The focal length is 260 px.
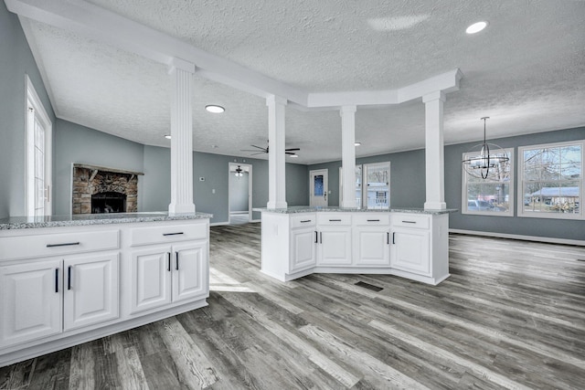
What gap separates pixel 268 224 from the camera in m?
3.35

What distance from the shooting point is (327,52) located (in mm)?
2627

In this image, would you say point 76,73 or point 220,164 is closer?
point 76,73

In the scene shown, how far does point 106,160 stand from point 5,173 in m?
4.15

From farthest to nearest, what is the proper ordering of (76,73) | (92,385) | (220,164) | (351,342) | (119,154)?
(220,164) > (119,154) > (76,73) > (351,342) > (92,385)

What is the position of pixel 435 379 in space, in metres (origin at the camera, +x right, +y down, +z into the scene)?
(0.80, 1.03, 1.44)

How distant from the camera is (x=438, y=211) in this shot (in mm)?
2988

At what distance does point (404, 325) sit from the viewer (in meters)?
2.03

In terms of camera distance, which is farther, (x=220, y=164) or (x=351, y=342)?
(x=220, y=164)

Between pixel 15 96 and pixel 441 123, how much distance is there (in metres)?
4.33

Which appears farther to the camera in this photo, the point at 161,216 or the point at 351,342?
the point at 161,216

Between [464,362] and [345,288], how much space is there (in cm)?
136

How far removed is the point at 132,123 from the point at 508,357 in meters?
6.07

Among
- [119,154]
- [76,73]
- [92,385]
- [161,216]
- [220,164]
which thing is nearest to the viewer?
[92,385]

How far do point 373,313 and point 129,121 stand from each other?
5191mm

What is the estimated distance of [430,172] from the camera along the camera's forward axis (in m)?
3.24

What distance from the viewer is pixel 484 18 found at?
2.10 m

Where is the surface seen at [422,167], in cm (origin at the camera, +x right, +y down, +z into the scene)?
(378, -79, 746)

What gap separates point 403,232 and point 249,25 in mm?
2795

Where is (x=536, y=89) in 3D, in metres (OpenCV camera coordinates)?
(3.29, -1.42, 3.48)

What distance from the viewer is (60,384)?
139cm

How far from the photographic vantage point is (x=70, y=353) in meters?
1.68

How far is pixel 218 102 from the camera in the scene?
394 cm
